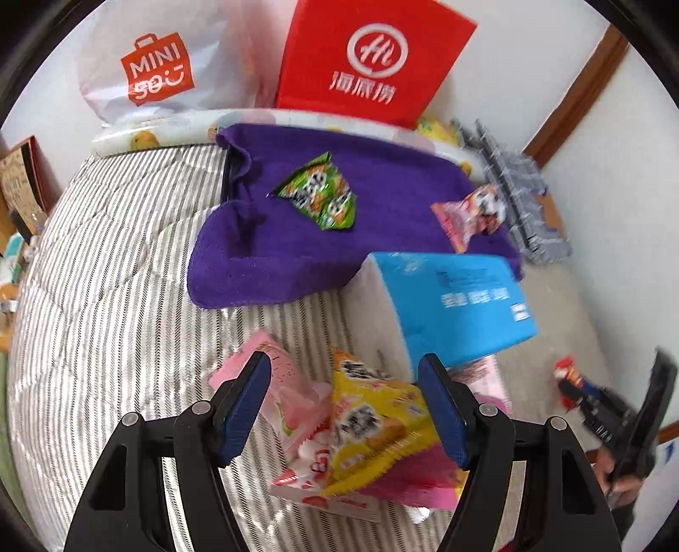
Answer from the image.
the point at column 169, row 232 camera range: 19.0 centimeters.
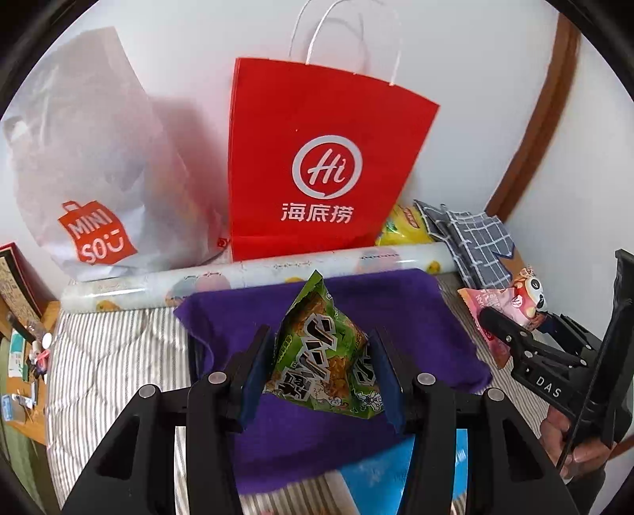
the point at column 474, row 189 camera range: 52.6 centimeters.
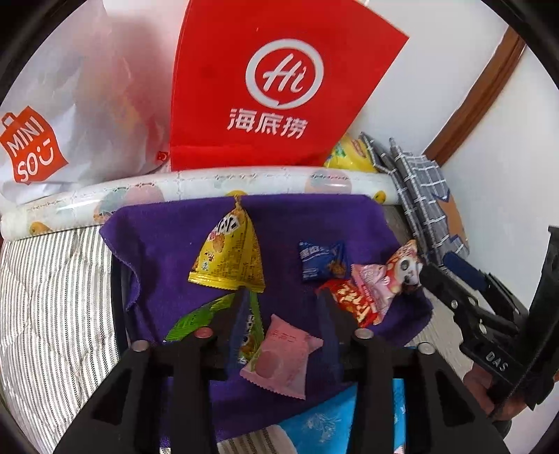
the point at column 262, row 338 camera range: 17.1 centimeters.
